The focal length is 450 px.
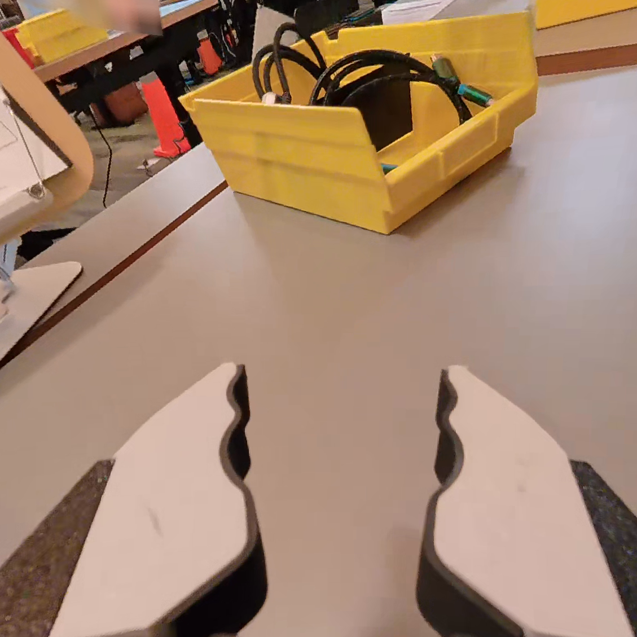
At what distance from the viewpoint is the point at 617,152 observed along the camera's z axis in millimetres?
422

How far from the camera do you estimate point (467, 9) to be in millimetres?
972

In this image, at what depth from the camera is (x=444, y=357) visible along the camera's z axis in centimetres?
27.9

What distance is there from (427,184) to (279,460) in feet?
0.872

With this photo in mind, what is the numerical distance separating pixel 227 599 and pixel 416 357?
0.776 ft

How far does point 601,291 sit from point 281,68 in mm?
416

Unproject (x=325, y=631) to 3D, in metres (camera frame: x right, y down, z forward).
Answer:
(0.003, 0.131, 0.168)

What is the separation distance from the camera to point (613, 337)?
25.4 cm

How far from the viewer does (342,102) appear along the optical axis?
0.500 m

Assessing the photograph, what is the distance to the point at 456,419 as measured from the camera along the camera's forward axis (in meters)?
0.097

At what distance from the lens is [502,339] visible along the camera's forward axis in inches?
10.89

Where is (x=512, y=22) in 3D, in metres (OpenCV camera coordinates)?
(0.172, -0.250, 0.445)

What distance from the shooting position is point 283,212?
516 mm

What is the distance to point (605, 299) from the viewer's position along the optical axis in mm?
280

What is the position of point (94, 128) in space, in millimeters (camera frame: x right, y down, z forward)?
(-2103, -1716, 4921)
